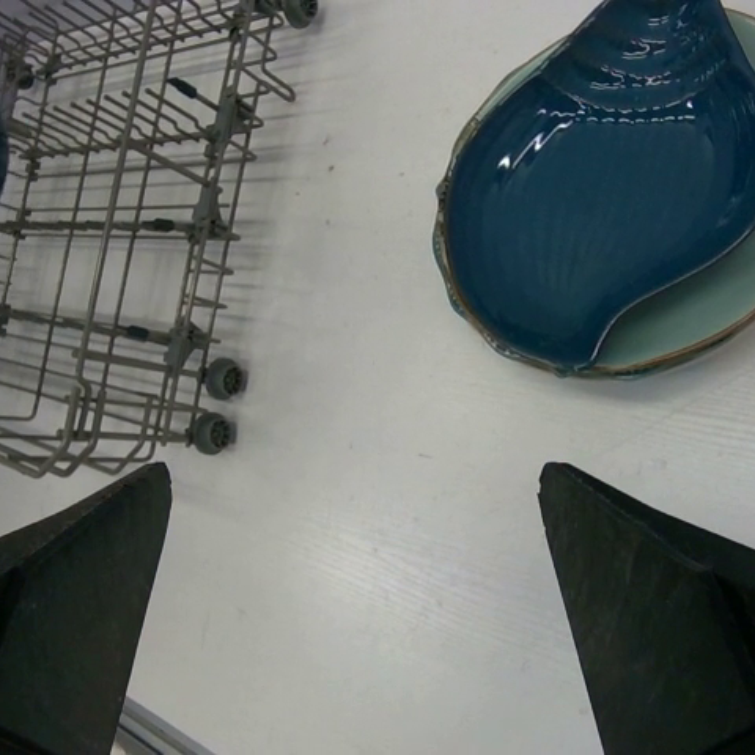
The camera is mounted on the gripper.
The sideways direction that takes the gripper toward the teal plate at (700, 313) is right.
Best lateral move for the gripper to line up with the dark blue plate at (626, 165): right.
Along the image's vertical axis, the teal plate at (700, 313) is displaced from the dark blue plate at (626, 165) in this direction: down.
